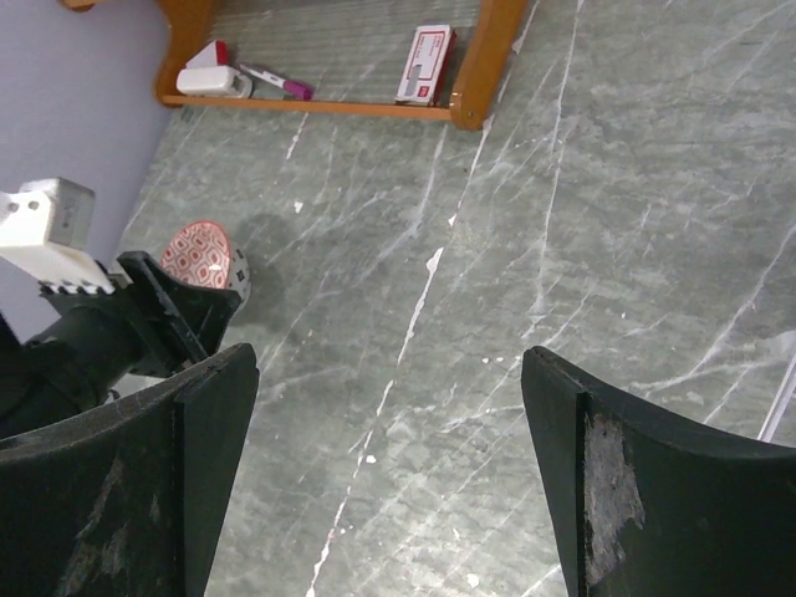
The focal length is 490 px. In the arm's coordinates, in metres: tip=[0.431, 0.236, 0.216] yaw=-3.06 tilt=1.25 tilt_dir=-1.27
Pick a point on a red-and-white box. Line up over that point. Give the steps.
Red-and-white box: at (421, 83)
Spot straight below the gripper: (571, 401)
Gap right in the picture ≈ -0.095 m
Gap up in the picture ≈ 0.268 m
Picture right, in the arm's axes = (cos(yaw), sin(yaw)) = (cos(-3.06), sin(-3.06)) = (-0.997, -0.082)
Picture up, in the arm's axes = (-sin(yaw), cos(yaw)) = (0.082, -0.997)
Move = gap right × picture right + gap up × picture up = -0.095 × (-0.997, -0.082) + 0.268 × (0.082, -0.997) = (0.117, -0.259) m
New position = tip + move = (0.431, 0.236) + (0.117, -0.259) = (0.548, -0.023) m
Length of the move = √(0.117² + (-0.259)²) = 0.284 m
Lined up before moving (within 0.02 m)? 0.284 ≥ 0.02, so no
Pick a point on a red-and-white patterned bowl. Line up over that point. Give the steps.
Red-and-white patterned bowl: at (200, 255)
Spot straight below the gripper: (571, 401)
Gap right in the picture ≈ -0.341 m
Gap up in the picture ≈ 0.154 m
Picture right, in the arm's axes = (cos(yaw), sin(yaw)) = (cos(-3.06), sin(-3.06)) = (-0.997, -0.082)
Picture up, in the arm's axes = (-sin(yaw), cos(yaw)) = (0.082, -0.997)
Move = gap right × picture right + gap up × picture up = -0.341 × (-0.997, -0.082) + 0.154 × (0.082, -0.997) = (0.353, -0.126) m
New position = tip + move = (0.431, 0.236) + (0.353, -0.126) = (0.784, 0.110) m
Length of the move = √(0.353² + (-0.126)²) = 0.375 m
Lined up before moving (within 0.02 m)? 0.375 ≥ 0.02, so no
